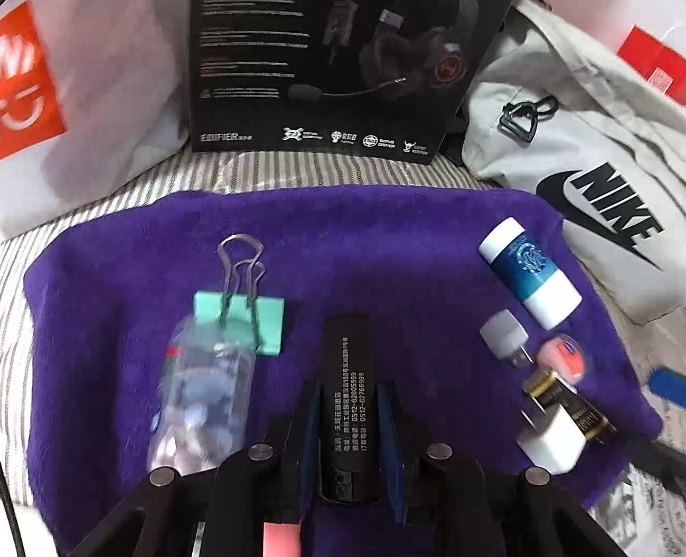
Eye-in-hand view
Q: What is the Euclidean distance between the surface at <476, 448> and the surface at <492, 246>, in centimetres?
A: The distance is about 12.5 cm.
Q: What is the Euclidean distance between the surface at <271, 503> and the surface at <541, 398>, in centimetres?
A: The distance is about 16.1 cm.
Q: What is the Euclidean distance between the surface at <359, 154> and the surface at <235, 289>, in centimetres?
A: The distance is about 16.5 cm.
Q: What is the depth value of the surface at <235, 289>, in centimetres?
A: The camera is 16.1 cm from the surface at <235, 289>.
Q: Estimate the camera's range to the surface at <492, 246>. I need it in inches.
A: Depth: 7.7 in.
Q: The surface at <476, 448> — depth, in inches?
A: I'd estimate 5.5 in.
